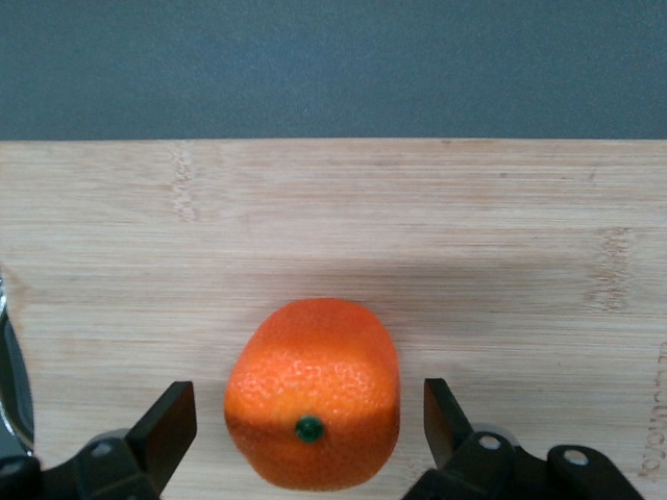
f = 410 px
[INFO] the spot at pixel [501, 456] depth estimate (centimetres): 10
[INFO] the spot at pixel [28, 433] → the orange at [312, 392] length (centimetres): 18
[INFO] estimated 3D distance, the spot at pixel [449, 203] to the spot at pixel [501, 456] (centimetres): 10
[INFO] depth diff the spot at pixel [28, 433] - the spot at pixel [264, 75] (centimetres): 4
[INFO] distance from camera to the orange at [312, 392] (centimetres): 13
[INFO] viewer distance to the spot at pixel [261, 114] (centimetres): 18
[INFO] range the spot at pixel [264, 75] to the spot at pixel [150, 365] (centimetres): 14
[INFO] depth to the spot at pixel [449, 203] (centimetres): 17
